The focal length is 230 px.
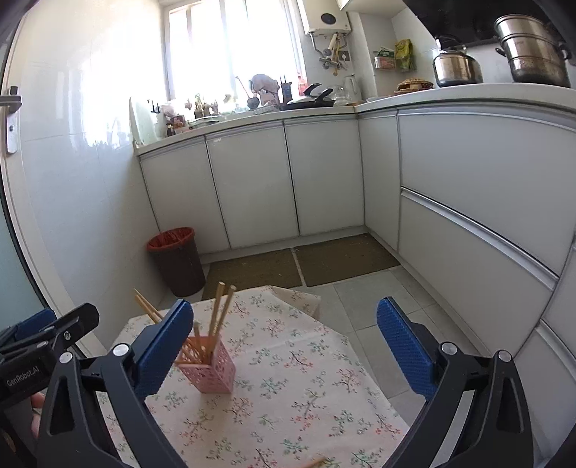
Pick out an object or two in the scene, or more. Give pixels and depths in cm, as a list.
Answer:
- white cabinets (286, 182): 118.7 cm
- basket (211, 368): 30.4 cm

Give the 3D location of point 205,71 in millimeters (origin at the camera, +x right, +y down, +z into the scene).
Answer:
(-650, -1288, 1395)

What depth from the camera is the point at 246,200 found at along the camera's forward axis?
120.0cm

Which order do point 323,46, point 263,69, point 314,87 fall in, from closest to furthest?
1. point 314,87
2. point 323,46
3. point 263,69

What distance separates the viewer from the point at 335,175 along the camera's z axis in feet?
3.94

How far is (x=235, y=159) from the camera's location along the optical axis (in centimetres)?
110.3

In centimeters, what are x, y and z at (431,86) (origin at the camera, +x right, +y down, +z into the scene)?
(83.1, -85.7, 92.4)

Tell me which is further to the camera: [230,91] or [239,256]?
[230,91]

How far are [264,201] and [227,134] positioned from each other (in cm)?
40.5

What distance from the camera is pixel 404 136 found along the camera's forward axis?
2.416 feet

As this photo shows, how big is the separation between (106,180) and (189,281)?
0.64m

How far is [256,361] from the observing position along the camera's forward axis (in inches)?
16.23

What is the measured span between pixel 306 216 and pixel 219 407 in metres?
1.08

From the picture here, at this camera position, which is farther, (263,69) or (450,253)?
(263,69)

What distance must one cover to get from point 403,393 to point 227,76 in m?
2.10

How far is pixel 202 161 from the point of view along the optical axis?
3.551 ft

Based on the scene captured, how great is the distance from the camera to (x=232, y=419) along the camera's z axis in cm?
29.0

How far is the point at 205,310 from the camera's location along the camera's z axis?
55.7cm
